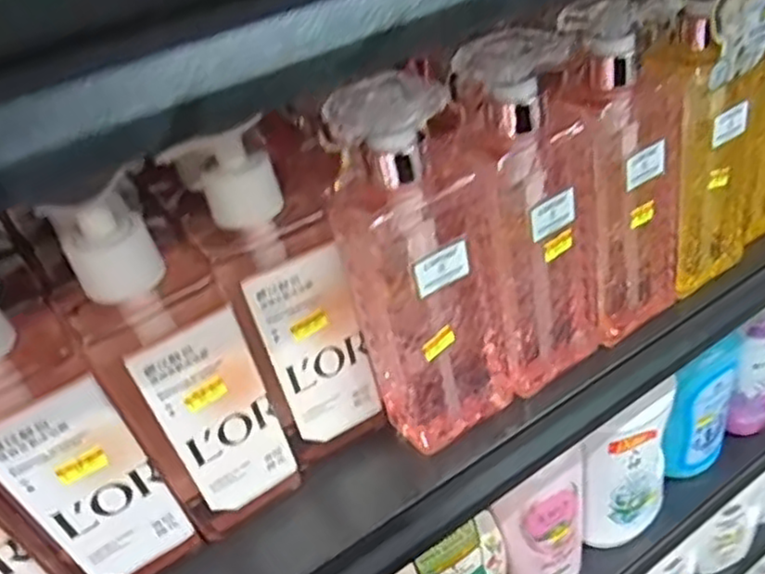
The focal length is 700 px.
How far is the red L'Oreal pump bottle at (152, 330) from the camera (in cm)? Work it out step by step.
Edge pixels: (74, 191), (262, 508)
Actual size ≈ 19.7 cm
Size in pixels = √((262 − 74)² + (508 − 191)²) = 369 px
Distance from the camera = focal length × actual size ÷ size in pixels = 700 × 19.7 ÷ 369 = 37.4 cm
